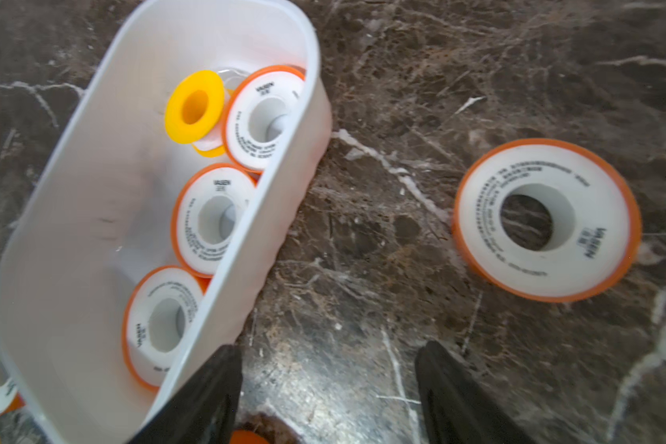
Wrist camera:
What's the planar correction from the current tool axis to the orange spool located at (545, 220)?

Right by 11.7 cm, up by 1.7 cm

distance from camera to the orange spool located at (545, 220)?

14.4 cm

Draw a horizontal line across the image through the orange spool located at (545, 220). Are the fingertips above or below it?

Below

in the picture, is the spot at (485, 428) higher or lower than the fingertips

Lower

